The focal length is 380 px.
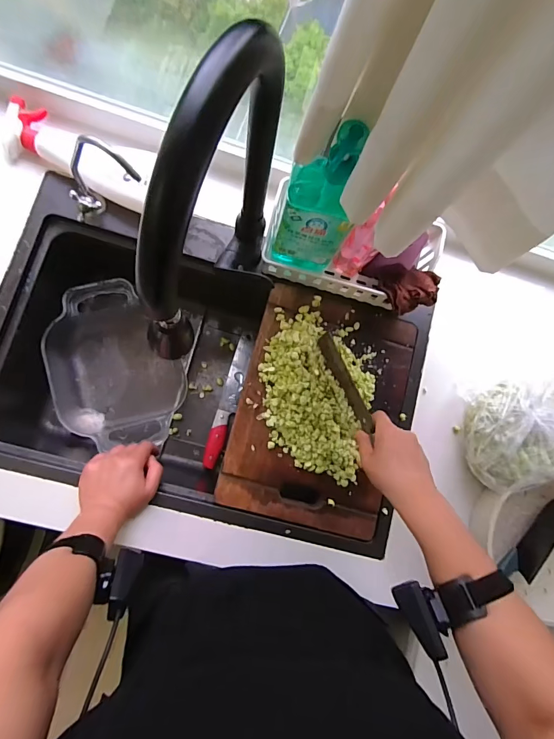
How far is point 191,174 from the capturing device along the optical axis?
0.711ft

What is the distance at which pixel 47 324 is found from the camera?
65.6 centimetres

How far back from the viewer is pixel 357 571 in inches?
24.22

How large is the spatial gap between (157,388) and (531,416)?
66.3 cm

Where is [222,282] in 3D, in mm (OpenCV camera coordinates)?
(-125, -201, 880)

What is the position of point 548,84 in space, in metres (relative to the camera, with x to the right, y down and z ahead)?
(0.160, -0.168, 0.225)

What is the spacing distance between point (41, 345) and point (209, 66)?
0.595 m

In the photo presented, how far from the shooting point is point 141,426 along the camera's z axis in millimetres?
760

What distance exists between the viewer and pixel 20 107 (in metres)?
0.602

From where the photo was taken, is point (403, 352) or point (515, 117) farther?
point (403, 352)

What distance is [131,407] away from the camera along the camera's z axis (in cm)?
76.1

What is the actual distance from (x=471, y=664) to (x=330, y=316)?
1.556 feet

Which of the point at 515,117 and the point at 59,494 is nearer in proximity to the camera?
the point at 515,117

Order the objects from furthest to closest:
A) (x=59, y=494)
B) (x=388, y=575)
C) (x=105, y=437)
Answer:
(x=59, y=494), (x=105, y=437), (x=388, y=575)

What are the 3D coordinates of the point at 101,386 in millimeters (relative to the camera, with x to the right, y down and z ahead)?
(-353, 33, 769)

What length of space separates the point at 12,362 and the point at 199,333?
33.8 cm

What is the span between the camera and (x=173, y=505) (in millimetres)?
569

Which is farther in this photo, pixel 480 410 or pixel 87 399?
pixel 87 399

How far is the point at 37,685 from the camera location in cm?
28.1

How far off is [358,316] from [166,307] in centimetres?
43.5

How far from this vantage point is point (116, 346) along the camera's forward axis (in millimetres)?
794

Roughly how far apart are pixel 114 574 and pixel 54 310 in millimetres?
456

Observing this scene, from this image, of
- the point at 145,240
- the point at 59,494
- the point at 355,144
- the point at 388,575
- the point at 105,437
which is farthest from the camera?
the point at 59,494
